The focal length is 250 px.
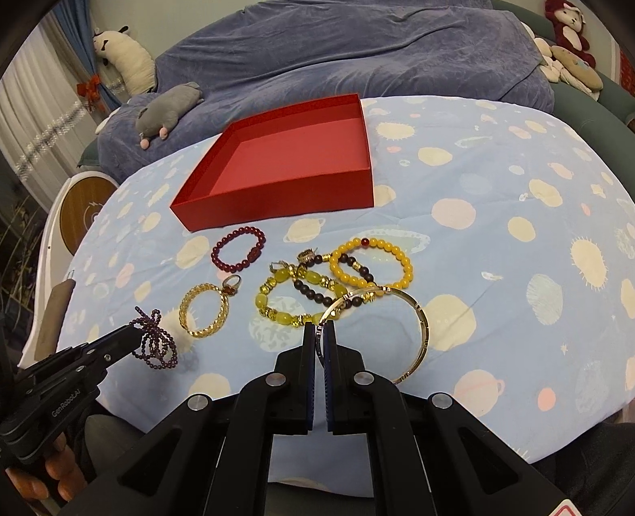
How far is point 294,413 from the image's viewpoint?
2.55 inches

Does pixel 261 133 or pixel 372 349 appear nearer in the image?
pixel 372 349

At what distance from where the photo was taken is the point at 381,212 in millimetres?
244

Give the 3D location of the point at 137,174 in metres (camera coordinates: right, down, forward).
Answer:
(-0.541, -0.257, 0.580)

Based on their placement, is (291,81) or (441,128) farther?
(291,81)

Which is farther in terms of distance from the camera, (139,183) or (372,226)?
(139,183)

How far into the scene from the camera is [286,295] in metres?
0.216

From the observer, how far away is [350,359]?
9.3cm

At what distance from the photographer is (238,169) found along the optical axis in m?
0.371

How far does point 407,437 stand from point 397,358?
0.391 ft

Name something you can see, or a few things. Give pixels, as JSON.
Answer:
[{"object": "gold chain bracelet", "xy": [203, 314]}, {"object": "thin gold bangle", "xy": [421, 319]}, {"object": "ring", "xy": [232, 286]}]

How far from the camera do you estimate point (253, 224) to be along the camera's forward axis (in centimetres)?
28.1

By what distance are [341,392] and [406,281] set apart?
13.5 centimetres

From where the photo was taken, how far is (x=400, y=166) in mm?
281

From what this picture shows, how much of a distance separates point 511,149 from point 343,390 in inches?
15.57

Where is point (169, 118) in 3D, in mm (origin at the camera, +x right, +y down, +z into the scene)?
(-692, -665, 893)

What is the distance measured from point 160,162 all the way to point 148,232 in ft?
1.115

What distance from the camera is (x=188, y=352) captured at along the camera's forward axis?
204 millimetres
